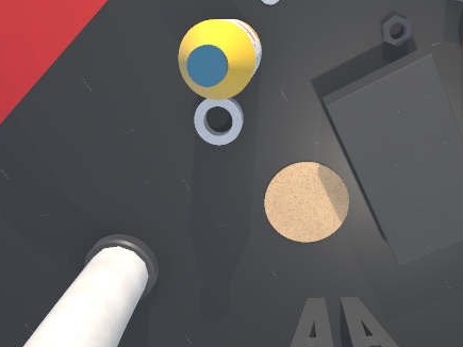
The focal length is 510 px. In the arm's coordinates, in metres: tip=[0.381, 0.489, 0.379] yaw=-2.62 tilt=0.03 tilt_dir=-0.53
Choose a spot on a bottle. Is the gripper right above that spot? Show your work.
Bottle: at (214, 61)
Where the gripper would land: (299, 82)
Error right in the image ≈ -0.066 m
Error up in the image ≈ 0.038 m
Image right, in the arm's axes = (cos(yaw), sin(yaw)) = (cos(-2.62), sin(-2.62)) = (-0.867, -0.498)
Image up, in the arm's axes = (-sin(yaw), cos(yaw)) = (0.498, -0.867)
Move = error right * image right + error up * image up = -0.066 * (-0.867, -0.498) + 0.038 * (0.498, -0.867) = (0.076, 0.000) m
Target = tip + move = (0.381, 0.489) + (0.076, 0.000) = (0.457, 0.489) m
Length of the move = sqrt(0.076^2 + 0.000^2) = 0.076 m
Lined up (within 0.02 m)? 0.076 >= 0.02, so no
